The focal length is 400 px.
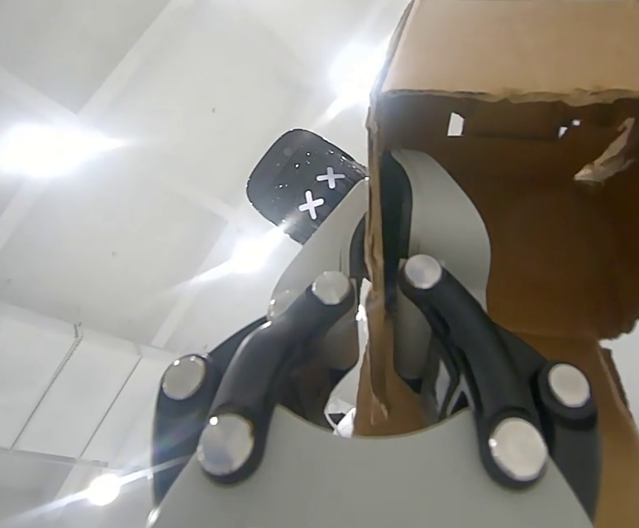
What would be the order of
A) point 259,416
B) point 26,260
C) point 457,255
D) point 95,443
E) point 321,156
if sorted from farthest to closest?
point 95,443, point 26,260, point 321,156, point 457,255, point 259,416

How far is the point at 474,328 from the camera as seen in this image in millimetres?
75

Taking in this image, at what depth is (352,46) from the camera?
3.604 meters

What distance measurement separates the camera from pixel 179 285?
14.594ft

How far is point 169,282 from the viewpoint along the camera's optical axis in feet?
14.418

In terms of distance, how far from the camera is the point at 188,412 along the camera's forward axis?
7.4cm

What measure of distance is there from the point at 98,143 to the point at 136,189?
52.9 centimetres

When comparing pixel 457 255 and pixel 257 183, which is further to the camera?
pixel 257 183

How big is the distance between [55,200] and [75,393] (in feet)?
7.093

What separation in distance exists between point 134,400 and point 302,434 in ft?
17.903

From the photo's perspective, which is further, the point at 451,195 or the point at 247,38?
the point at 247,38

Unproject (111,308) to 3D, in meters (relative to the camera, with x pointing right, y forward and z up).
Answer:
(-2.092, 4.378, -0.436)

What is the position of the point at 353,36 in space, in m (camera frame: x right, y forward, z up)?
(0.352, 3.563, 2.239)

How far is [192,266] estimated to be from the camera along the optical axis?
172.38 inches

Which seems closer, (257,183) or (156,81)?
(257,183)

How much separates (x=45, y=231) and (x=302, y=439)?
4.535m

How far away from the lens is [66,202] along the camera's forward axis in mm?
3746

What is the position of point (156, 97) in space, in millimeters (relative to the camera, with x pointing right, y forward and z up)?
(-1431, 3401, 1456)

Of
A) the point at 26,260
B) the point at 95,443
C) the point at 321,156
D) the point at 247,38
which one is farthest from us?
the point at 95,443

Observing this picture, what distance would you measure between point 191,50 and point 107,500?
4883mm

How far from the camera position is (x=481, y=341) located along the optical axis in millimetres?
73

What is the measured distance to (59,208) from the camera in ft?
12.346

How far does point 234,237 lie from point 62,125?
1883 millimetres
